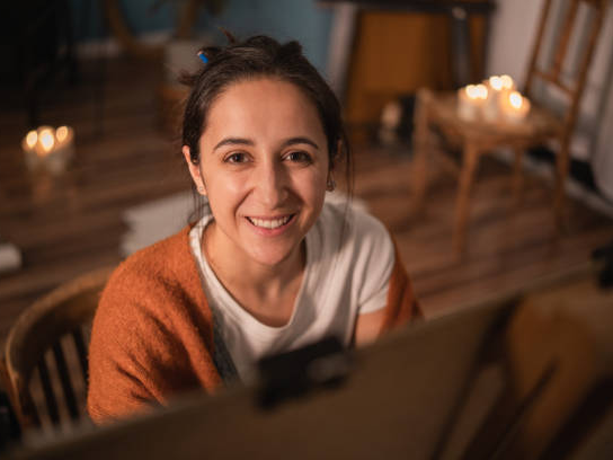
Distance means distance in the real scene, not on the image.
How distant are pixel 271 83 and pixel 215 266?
12.6 inches

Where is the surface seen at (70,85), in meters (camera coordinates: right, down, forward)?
(-1.64, -1.00, 4.05)

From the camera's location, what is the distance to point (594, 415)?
437mm

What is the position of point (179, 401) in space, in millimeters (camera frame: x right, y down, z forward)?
(-65, 88, 299)

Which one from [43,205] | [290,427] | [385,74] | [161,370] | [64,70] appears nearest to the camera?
[290,427]

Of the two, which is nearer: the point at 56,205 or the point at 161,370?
the point at 161,370

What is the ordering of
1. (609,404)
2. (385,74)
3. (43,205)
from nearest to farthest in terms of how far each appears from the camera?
(609,404) → (43,205) → (385,74)

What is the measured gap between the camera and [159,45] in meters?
4.71

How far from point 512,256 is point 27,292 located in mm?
1947

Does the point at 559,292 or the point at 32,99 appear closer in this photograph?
the point at 559,292

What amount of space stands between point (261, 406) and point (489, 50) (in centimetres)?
329

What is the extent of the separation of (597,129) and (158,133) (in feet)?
7.78

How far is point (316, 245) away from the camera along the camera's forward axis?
107 centimetres

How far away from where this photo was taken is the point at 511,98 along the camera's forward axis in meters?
2.36

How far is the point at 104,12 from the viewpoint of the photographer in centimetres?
450

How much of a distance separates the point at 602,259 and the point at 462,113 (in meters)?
2.11

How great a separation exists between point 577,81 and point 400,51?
3.73ft

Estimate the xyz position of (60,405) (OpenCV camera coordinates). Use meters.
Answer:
(-0.73, 0.52, 1.73)

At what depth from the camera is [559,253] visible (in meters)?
2.54

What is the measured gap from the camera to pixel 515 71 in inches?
123

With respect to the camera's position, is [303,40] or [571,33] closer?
[571,33]

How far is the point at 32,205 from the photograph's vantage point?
2720mm

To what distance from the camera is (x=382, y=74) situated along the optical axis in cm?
328
